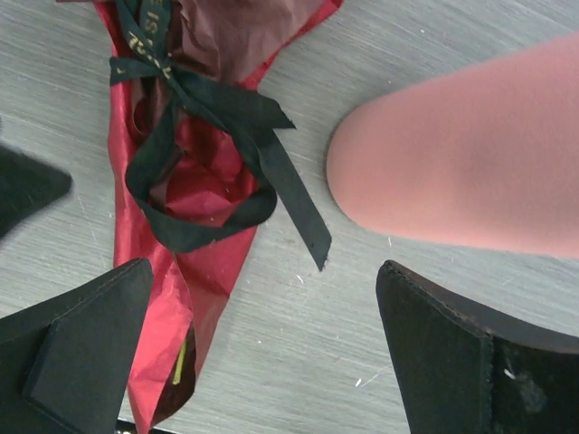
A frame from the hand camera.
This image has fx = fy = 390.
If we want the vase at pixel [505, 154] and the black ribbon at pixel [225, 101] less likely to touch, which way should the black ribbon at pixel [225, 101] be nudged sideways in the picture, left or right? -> Left
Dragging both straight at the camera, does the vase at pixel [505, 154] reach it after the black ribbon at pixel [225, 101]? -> No
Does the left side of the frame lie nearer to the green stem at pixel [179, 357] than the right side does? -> Yes
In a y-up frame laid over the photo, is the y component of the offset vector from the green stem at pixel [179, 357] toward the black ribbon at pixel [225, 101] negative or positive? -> Positive
